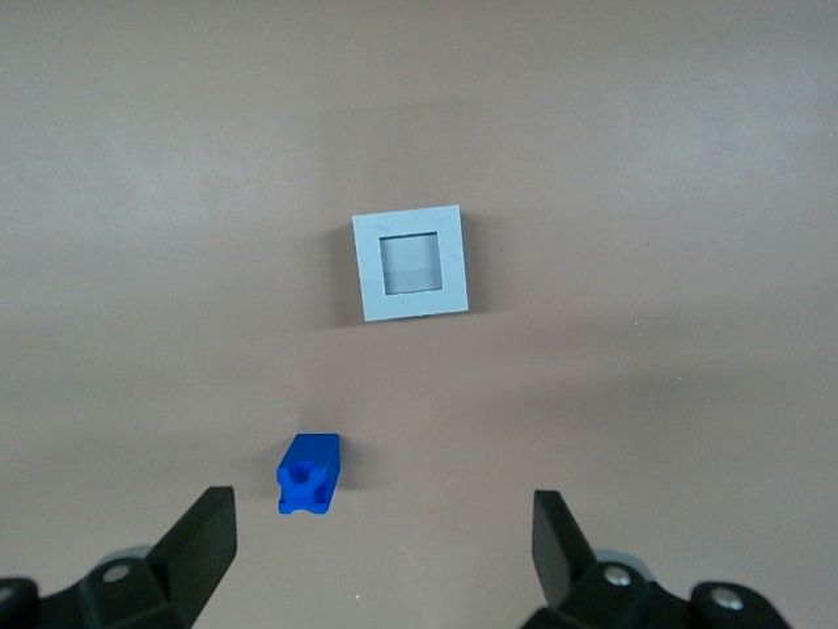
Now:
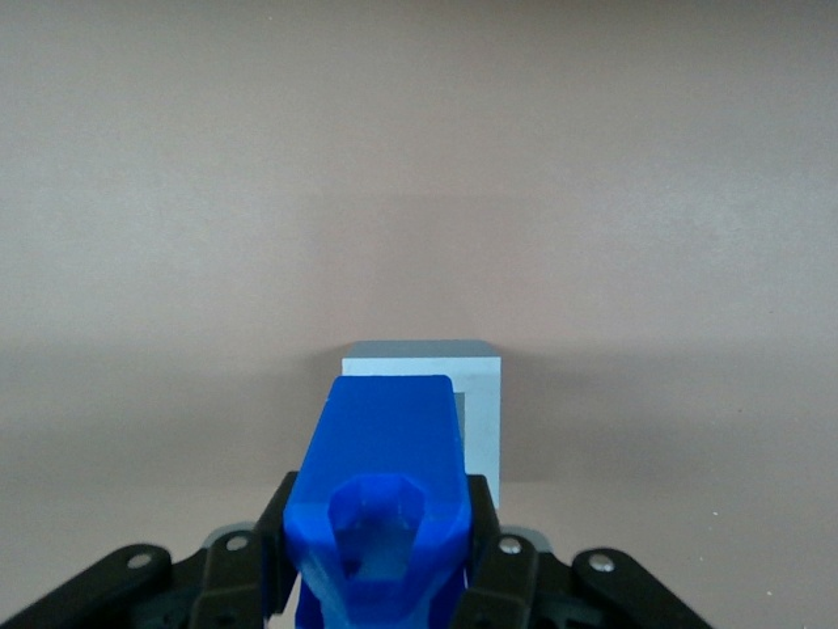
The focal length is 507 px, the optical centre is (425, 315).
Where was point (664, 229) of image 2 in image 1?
[580, 112]
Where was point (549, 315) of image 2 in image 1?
[499, 185]
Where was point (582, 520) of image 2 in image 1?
[538, 336]
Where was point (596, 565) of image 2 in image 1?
on the gripper
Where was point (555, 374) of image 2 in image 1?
[509, 229]
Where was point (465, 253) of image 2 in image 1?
[433, 145]
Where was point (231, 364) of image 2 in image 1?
[272, 245]
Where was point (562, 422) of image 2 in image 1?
[517, 265]
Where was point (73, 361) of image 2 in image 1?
[160, 254]
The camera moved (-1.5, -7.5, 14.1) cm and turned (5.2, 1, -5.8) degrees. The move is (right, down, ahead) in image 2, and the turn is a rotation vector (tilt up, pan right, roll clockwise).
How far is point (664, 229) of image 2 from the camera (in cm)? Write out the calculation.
Same point in image 1: (580, 112)
Lens distortion: small
Without the rotation = (580, 112) rotated by (-5.2, -1, 5.8) degrees = (583, 180)
Disparity in x = 583 - 664 = -81 px
Pixels from centre = 583 - 425 = 158 px
Depth = (focal length * move right - pixels from centre * move ahead) / disparity = (507 * (-1.5) - 158 * 14.1) / (-81) = (-760.5 - 2227.8) / (-81) = -2988.3 / (-81) = 36.9 cm
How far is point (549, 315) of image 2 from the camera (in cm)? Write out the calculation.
Same point in image 1: (499, 185)
Lens distortion: small
Without the rotation = (499, 185) rotated by (-5.2, -1, 5.8) degrees = (499, 241)
Disparity in y = 241 - 315 = -74 px
Pixels from centre = 241 - 315 = -74 px
Depth = (focal length * move down - pixels from centre * move ahead) / disparity = (507 * (-7.5) - (-74) * 14.1) / (-74) = (-3802.5 - (-1043.4)) / (-74) = -2759.1 / (-74) = 37.3 cm
